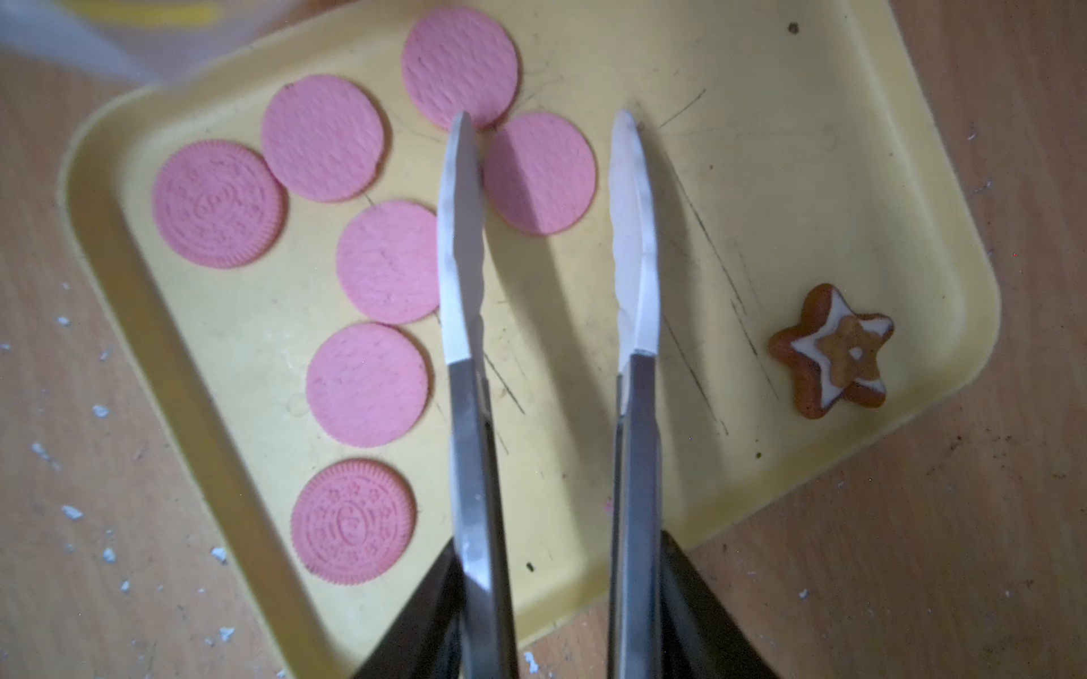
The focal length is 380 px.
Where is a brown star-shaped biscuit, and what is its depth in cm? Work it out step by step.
Pixel: (828, 347)
Edge pixels: (782, 330), (885, 389)
Apparent size = sqrt((885 - 782)**2 + (389 - 330)**2) = 119 px
Physical size ~ 4.8 cm
Depth = focal length * physical size / apparent size = 380 * 4.8 / 119 = 15.3 cm
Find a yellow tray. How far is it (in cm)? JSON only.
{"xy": [805, 185], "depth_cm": 16.1}
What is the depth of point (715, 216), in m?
0.158
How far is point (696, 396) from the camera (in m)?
0.158
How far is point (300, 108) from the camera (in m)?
0.139
